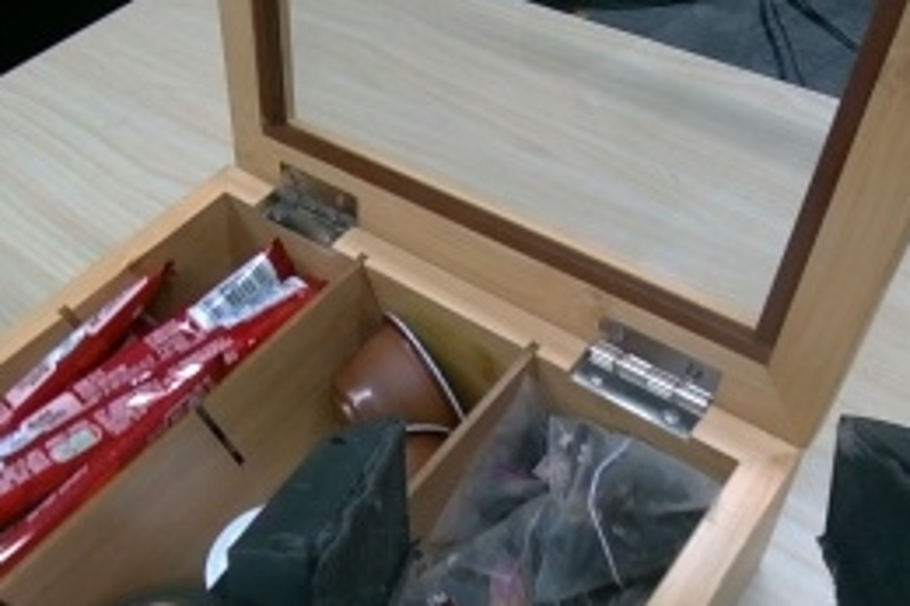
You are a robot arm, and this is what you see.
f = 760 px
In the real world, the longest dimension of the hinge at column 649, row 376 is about 3.7 centimetres.
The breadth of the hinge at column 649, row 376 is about 1.9 centimetres.
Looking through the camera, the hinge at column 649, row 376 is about 21.3 centimetres away.
